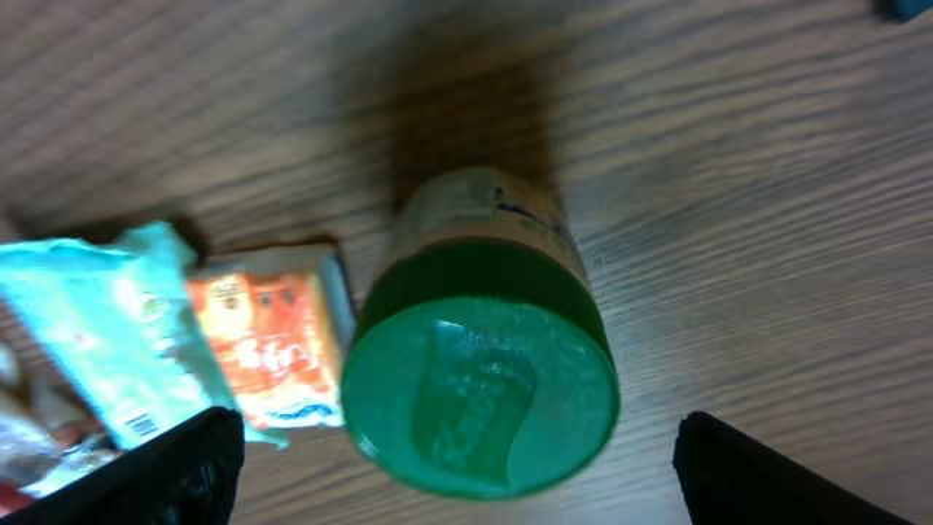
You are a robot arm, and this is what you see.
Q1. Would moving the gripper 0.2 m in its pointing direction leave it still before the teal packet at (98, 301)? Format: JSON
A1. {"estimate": false}

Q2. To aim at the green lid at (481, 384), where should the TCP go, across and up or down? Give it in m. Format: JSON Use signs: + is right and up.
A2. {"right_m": 0.005, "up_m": 0.000}

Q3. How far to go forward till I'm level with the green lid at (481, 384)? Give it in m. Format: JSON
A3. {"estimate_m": 0.015}

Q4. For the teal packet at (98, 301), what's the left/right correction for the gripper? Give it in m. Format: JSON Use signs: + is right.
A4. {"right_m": -0.128}

